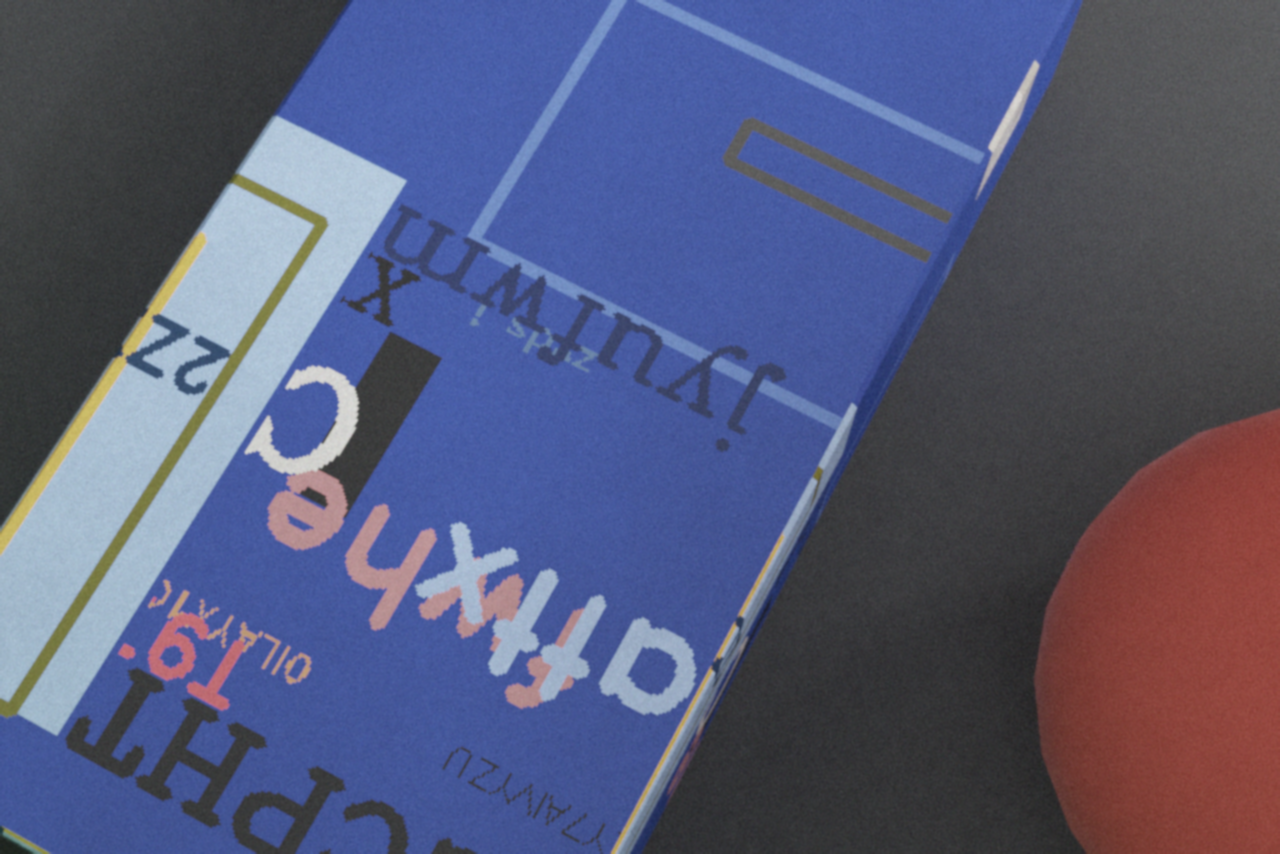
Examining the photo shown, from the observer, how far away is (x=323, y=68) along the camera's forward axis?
0.966 feet

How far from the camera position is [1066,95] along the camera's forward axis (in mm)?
341

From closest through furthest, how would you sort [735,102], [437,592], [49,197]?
1. [437,592]
2. [735,102]
3. [49,197]

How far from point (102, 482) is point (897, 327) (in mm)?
103

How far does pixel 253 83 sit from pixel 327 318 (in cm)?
7.2

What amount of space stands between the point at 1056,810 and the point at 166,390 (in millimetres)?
134

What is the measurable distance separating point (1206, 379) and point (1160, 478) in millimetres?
62

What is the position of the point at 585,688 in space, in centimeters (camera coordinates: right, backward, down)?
(-0.7, -26.7, 3.2)

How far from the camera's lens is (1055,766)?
0.272 metres

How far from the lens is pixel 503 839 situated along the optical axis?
0.261 meters

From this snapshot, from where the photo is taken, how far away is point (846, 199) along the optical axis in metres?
0.289

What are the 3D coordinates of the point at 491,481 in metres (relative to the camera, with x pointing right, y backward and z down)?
(-0.019, -0.275, 0.007)

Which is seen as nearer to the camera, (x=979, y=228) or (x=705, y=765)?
(x=705, y=765)

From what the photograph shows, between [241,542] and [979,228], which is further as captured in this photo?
[979,228]

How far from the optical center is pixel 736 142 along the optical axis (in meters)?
0.292

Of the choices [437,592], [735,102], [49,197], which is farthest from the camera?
[49,197]

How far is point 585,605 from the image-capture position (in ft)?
0.887

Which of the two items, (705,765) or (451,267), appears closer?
(451,267)

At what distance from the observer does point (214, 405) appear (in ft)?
0.913

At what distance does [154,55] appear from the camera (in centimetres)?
34.2

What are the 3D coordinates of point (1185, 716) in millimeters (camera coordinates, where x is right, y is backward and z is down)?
(62, -249, 33)
